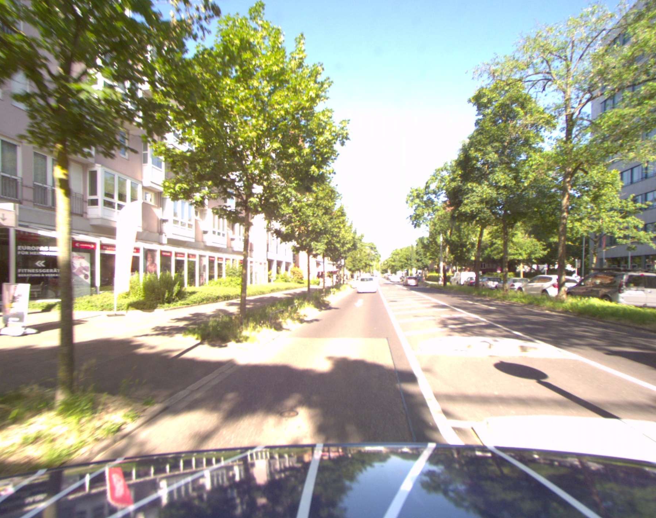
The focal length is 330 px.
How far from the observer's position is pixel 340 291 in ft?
86.7

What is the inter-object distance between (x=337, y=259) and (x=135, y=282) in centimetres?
1898

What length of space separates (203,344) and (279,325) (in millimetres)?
2965

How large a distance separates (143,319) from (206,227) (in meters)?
16.5

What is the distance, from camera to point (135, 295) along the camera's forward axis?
11841 mm

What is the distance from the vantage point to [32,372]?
4.96 metres

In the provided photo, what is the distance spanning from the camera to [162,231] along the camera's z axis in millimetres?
20659

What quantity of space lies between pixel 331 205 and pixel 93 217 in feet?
37.2

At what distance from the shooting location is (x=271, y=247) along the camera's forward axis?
38.6 meters

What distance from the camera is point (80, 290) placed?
1297 centimetres

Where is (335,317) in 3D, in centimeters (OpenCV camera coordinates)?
(14, 229, 1294)

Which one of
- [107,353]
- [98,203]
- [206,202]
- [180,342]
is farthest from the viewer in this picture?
[98,203]

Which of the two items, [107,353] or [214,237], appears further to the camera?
[214,237]

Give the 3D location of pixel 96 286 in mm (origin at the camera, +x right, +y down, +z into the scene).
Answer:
(-9804, 1136, 13415)

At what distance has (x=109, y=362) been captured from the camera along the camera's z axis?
18.4 feet

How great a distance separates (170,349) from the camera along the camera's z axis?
22.0ft

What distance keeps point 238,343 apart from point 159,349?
1.59 metres

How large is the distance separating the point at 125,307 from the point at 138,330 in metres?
2.99

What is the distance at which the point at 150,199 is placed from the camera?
65.6ft

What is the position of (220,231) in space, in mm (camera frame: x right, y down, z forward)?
(-9235, -2262, 27412)

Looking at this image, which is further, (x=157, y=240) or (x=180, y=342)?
(x=157, y=240)

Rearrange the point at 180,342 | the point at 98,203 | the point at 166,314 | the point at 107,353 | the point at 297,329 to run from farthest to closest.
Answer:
the point at 98,203
the point at 166,314
the point at 297,329
the point at 180,342
the point at 107,353

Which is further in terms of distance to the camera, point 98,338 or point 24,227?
point 24,227
